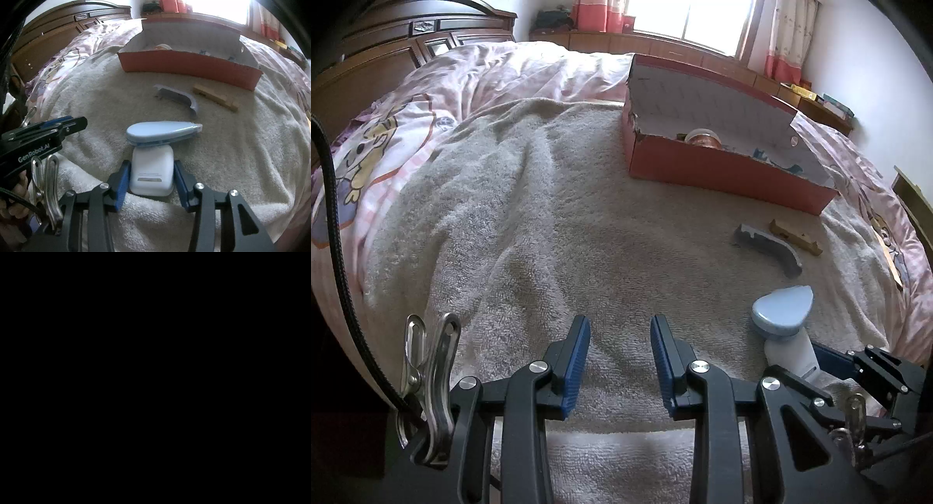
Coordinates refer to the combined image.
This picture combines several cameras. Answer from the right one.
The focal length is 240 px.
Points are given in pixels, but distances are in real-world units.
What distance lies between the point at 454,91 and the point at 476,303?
47.9 centimetres

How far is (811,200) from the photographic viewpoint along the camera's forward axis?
222 mm

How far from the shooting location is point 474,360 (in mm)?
110

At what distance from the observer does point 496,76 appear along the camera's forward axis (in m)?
0.380

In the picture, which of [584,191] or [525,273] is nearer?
[525,273]

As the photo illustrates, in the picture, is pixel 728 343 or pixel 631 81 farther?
pixel 631 81

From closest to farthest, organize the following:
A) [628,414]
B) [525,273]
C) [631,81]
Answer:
1. [628,414]
2. [525,273]
3. [631,81]

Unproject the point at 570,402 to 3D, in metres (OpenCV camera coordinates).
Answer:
(-0.018, 0.049, 0.070)

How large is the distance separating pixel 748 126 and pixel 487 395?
1.429ft

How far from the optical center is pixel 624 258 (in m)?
0.166

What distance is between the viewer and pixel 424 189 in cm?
15.3

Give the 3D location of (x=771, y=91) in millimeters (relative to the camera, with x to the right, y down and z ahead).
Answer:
(1583, -1793, 1677)

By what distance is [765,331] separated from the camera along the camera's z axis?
131 millimetres

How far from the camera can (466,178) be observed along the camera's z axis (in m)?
0.168

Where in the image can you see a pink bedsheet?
(408, 136)

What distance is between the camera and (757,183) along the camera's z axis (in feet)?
0.681

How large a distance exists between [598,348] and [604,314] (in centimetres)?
2.1

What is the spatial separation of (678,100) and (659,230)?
0.761 ft
